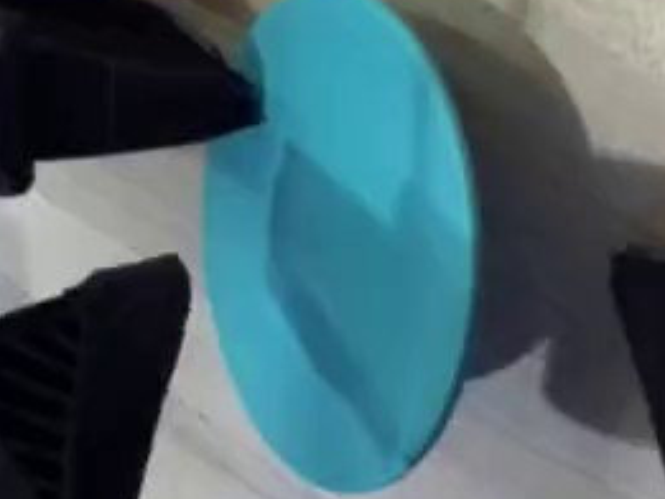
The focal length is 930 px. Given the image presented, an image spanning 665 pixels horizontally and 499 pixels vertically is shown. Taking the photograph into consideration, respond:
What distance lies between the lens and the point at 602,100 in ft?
0.625

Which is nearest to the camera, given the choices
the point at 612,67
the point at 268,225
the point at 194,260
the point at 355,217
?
the point at 612,67

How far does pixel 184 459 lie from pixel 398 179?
17.7 centimetres

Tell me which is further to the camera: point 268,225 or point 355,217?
point 268,225

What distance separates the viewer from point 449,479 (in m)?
0.262

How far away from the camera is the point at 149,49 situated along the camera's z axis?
0.220m

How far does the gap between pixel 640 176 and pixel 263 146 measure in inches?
3.63

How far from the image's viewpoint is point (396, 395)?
0.197 meters

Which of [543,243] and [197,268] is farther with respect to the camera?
[197,268]

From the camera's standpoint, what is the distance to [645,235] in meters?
0.197

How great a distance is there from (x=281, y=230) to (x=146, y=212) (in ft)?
0.240

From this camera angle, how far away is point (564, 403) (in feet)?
0.748

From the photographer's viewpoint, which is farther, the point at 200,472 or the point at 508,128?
the point at 200,472

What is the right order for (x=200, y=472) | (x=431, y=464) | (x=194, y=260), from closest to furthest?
(x=431, y=464) < (x=194, y=260) < (x=200, y=472)

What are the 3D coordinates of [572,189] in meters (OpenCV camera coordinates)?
(0.053, -0.013, 0.203)

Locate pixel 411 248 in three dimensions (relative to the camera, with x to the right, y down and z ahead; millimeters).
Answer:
(16, 0, 190)

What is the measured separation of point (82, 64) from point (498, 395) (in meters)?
0.129

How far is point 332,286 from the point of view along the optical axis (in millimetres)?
216

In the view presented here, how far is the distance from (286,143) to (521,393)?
86mm

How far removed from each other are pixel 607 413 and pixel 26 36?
6.12 inches

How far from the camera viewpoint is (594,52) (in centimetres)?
18.7

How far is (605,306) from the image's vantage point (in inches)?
8.27

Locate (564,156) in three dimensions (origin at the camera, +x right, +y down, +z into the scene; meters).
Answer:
(0.051, -0.020, 0.201)
